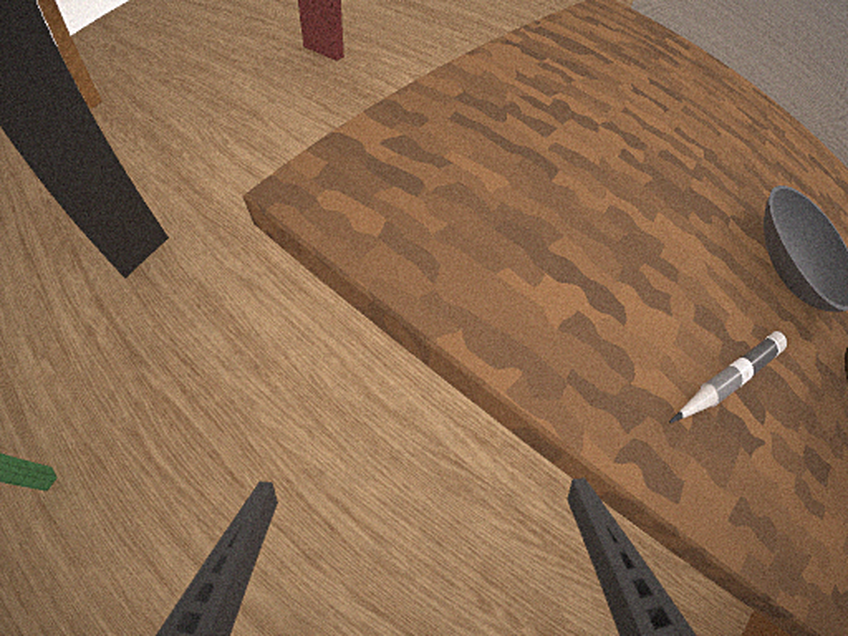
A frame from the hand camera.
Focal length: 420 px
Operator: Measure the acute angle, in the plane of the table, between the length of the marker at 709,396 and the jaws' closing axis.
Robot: 21 deg
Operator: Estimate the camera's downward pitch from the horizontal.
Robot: 64 deg
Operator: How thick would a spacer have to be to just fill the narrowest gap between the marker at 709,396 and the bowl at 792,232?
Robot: 3.6 cm
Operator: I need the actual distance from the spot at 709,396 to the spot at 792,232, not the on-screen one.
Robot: 18.9 cm
